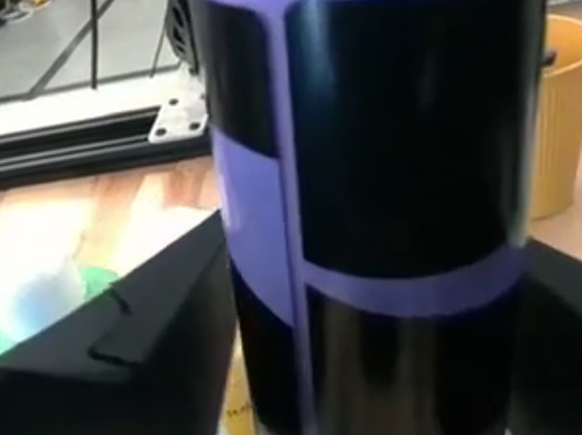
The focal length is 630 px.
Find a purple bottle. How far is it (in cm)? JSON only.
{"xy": [372, 105], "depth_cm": 4.9}
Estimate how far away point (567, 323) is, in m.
0.071
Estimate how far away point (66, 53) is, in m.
3.412
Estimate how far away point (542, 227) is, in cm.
37.7
